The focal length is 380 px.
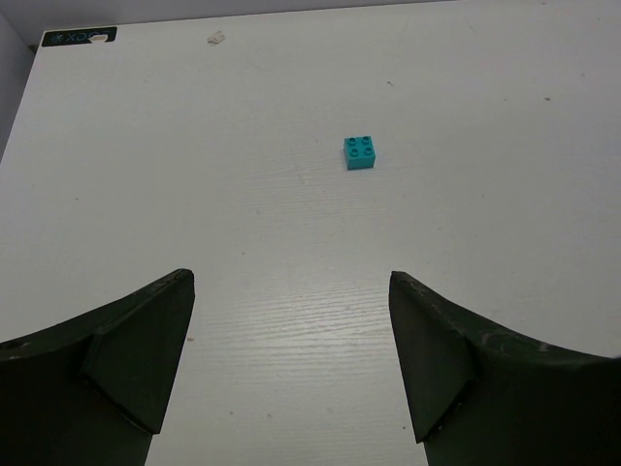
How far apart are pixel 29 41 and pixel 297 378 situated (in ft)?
2.18

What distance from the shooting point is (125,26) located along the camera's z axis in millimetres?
584

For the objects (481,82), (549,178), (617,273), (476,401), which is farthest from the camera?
(481,82)

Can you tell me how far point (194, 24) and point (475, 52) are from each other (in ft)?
1.38

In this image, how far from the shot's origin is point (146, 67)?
541 millimetres

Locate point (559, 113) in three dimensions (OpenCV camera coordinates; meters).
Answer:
(0.329, -0.159, 0.484)

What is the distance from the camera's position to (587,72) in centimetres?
51.3

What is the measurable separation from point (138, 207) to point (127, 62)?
0.831 feet

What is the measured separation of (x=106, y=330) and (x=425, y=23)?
0.63 meters

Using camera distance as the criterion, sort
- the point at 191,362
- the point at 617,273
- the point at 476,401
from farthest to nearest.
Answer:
the point at 617,273, the point at 191,362, the point at 476,401

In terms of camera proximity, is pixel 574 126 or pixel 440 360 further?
pixel 574 126

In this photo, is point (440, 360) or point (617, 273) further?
point (617, 273)

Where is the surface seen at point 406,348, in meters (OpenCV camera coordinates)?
(0.034, 0.036, 0.124)

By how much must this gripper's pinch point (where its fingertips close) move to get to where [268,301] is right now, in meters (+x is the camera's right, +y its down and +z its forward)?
(-0.030, 0.048, 0.235)

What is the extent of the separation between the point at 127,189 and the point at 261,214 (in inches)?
6.51

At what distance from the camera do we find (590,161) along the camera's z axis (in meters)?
0.45

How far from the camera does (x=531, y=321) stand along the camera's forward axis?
0.37 meters

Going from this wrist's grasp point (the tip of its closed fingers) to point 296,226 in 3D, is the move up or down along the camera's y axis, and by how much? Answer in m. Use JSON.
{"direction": "up", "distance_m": 0.028}

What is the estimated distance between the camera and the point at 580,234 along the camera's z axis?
407 mm

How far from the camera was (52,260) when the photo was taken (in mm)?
411

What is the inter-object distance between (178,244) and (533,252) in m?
0.38

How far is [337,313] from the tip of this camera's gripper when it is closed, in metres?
0.24

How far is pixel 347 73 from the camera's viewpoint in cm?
52.4

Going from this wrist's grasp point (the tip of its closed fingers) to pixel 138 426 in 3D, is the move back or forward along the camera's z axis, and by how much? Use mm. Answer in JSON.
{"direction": "back", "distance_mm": 47}

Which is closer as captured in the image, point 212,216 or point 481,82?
point 212,216

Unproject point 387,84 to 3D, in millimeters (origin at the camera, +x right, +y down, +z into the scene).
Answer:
(114, -205, 512)

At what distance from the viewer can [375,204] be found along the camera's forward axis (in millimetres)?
431
